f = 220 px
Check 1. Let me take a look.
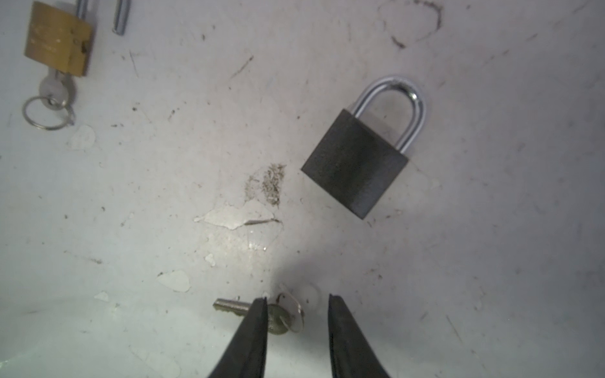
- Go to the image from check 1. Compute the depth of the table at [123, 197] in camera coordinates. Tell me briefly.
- Somewhere near 109 millimetres.
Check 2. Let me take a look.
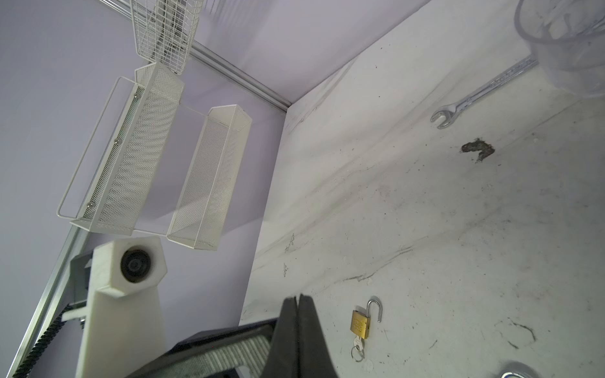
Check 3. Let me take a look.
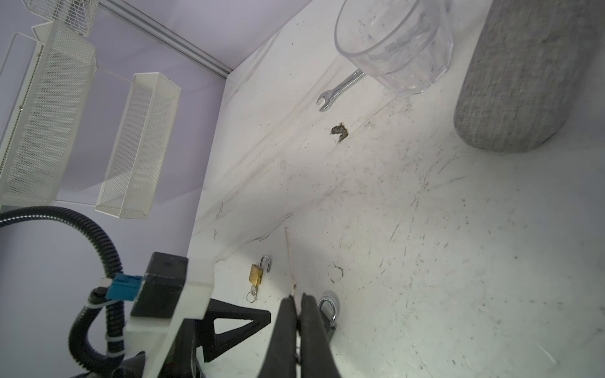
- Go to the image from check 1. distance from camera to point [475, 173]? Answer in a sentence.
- I'd estimate 91 millimetres.
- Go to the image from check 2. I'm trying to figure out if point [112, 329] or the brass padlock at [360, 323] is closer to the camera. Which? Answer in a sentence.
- It looks like point [112, 329] is nearer.
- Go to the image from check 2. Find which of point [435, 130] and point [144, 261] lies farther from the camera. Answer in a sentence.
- Point [435, 130] is more distant.
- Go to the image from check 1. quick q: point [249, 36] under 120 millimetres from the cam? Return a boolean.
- True
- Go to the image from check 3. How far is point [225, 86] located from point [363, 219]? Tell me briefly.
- Close to 655 millimetres.
